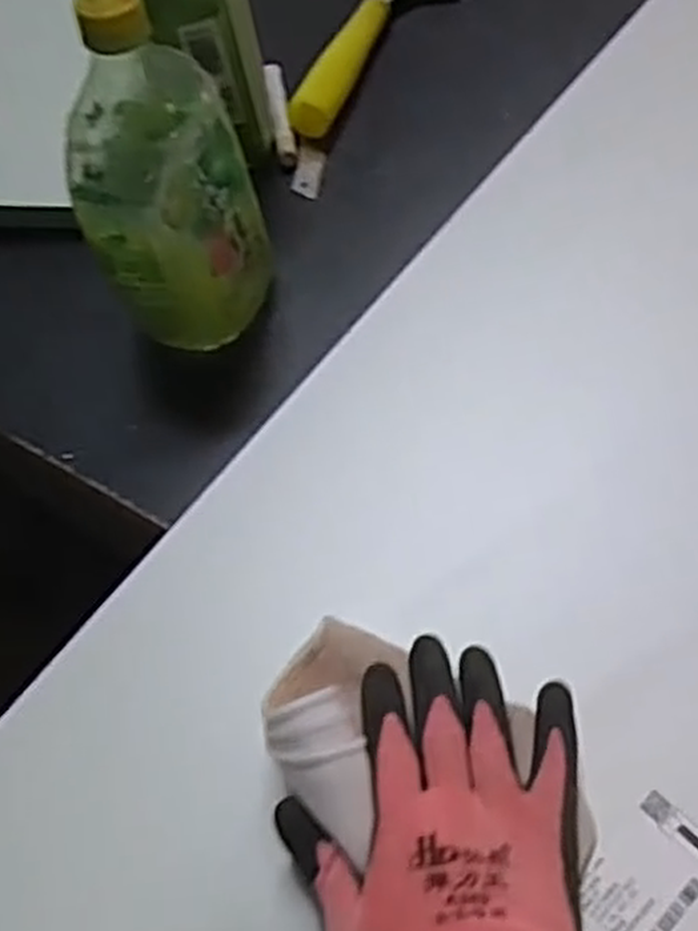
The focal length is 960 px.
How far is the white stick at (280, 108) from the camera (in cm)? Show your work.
Endpoints: (271, 62), (289, 167)
Real size ~ 7.2 cm
Size in pixels = sqrt((289 - 271)**2 + (167 - 62)**2) = 107 px
Distance from the camera = focal length * real size / size in pixels = 960 * 7.2 / 107 = 64.6 cm
